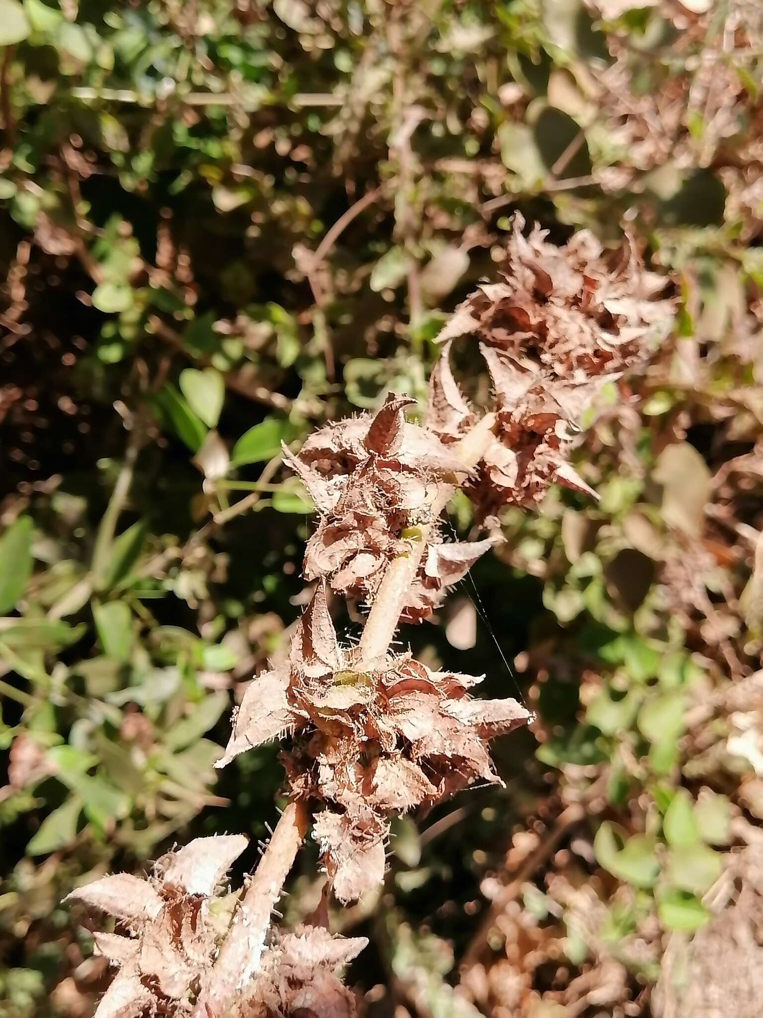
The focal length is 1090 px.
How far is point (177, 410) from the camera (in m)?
0.16
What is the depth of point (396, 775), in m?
0.10
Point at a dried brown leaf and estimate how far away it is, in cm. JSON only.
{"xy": [121, 898], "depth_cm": 10.4}
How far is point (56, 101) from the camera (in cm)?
16.2
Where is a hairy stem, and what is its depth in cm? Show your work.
Pixel: (411, 562)
Edge pixels: (358, 666), (489, 413)
Size in the image = sqrt((489 - 358)^2 + (666 - 413)^2) = 285 px
Real size: about 2.9 cm
Distance = focal length * real size / size in the image = 1090 * 2.9 / 285 = 11.1 cm
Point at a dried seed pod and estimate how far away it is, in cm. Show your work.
Pixel: (367, 738)
Edge pixels: (255, 680), (495, 781)
Size in the image = sqrt((495 - 255)^2 + (781 - 680)^2) = 260 px
Real size: about 2.5 cm
Distance = focal length * real size / size in the image = 1090 * 2.5 / 260 = 10.5 cm
